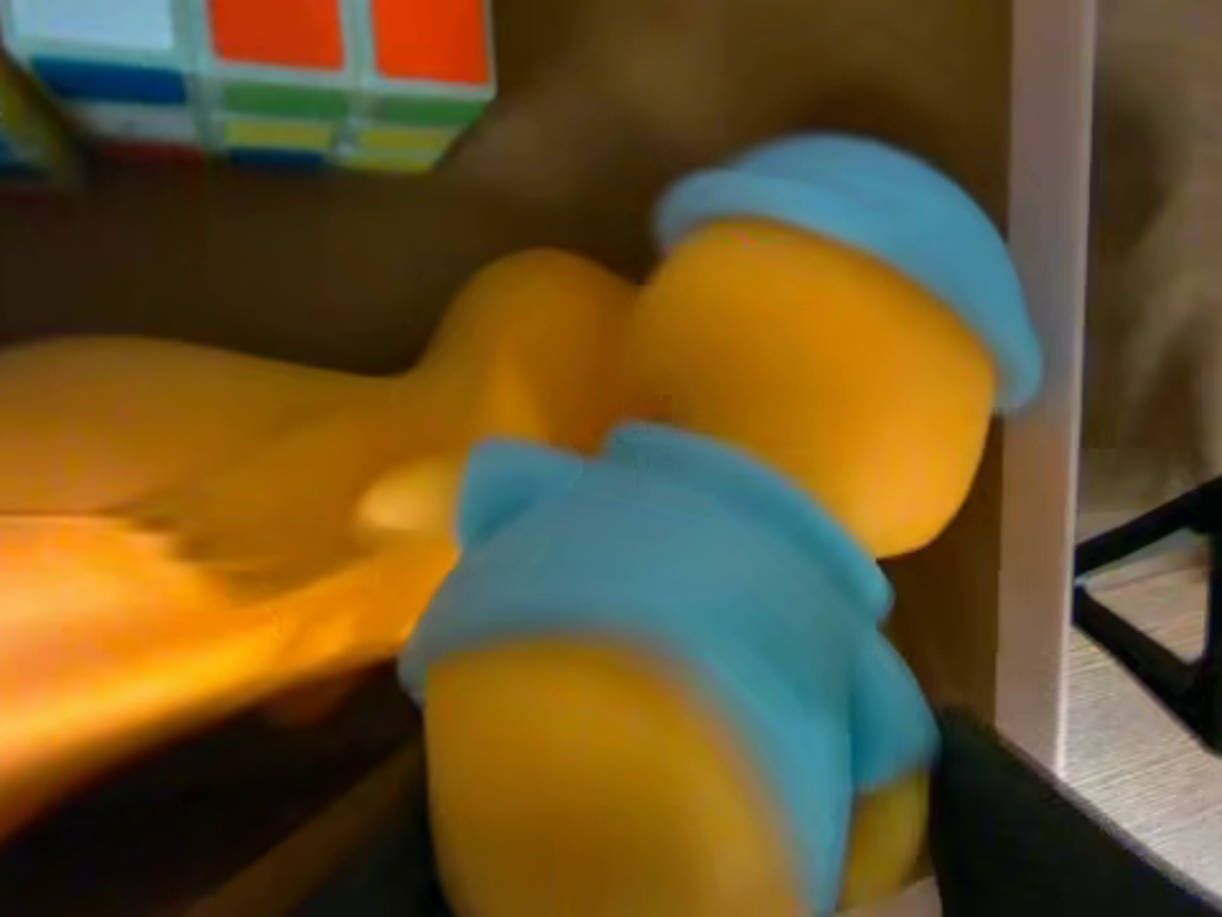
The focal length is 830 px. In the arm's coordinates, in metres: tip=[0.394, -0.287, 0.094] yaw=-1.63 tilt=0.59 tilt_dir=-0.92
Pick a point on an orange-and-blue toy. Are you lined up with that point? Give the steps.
Orange-and-blue toy: pixel (765, 510)
Going straight down, the gripper lands at: (707, 753)
Error right in the picture ≈ 0.001 m
Error up in the picture ≈ 0.029 m
Picture right, in the arm's axes = (cos(yaw), sin(yaw)) = (cos(-1.63), sin(-1.63)) = (-0.059, -0.998)
Picture up, in the arm's axes = (-sin(yaw), cos(yaw)) = (0.998, -0.059)
Move = error right × picture right + error up × picture up = 0.001 × (-0.059, -0.998) + 0.029 × (0.998, -0.059) = (0.029, -0.003) m
Goal = tip + move = (0.394, -0.287) + (0.029, -0.003) = (0.423, -0.290) m
Distance to move = √(0.029² + (-0.003)²) = 0.029 m
Lined up (within 0.02 m)? 0.029 ≥ 0.02, so no
